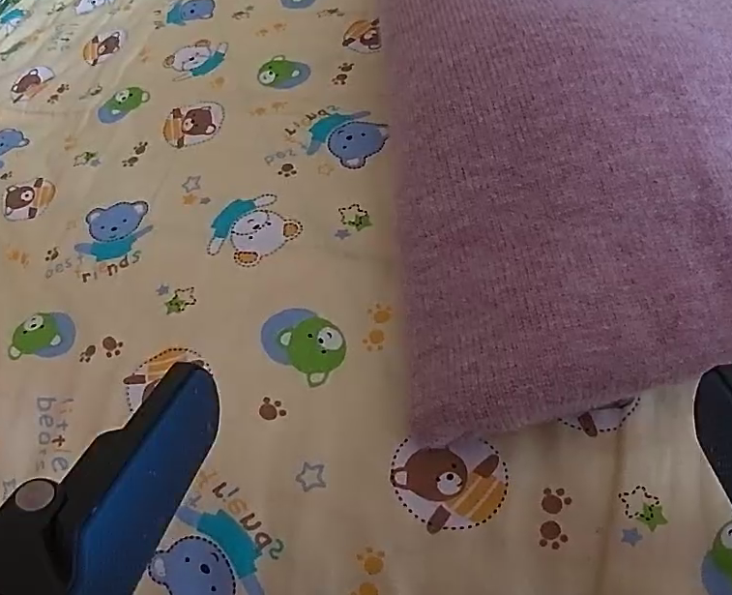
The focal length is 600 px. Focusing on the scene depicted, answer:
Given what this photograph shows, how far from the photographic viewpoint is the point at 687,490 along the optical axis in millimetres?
149

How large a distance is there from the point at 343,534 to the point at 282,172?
0.149 metres

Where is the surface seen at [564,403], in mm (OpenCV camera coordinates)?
(51, 29, 150)

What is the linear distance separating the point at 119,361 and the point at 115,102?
0.160 m

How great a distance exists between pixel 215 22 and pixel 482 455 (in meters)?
0.281

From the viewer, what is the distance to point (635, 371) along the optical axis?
144 millimetres

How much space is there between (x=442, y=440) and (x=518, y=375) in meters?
0.030

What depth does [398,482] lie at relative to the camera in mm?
169

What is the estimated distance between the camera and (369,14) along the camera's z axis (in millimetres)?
303

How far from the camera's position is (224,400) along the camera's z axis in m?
0.191

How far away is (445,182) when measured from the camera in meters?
0.177

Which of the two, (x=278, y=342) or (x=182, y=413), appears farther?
(x=278, y=342)

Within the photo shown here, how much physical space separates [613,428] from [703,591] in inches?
2.30

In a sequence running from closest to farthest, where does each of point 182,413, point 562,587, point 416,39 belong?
point 182,413
point 562,587
point 416,39

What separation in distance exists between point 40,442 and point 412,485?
0.131 metres

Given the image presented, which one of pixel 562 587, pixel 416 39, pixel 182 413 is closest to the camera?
pixel 182 413

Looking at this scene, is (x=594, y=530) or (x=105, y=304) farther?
(x=105, y=304)

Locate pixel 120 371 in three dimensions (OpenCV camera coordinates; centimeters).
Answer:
(-8.9, 2.9, 20.2)

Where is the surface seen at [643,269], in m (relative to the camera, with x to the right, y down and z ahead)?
(0.075, -0.006, 0.149)

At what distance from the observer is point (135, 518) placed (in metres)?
0.083

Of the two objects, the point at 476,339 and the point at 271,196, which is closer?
the point at 476,339

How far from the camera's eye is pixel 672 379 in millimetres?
145

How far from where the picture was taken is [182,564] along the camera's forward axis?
0.160 meters
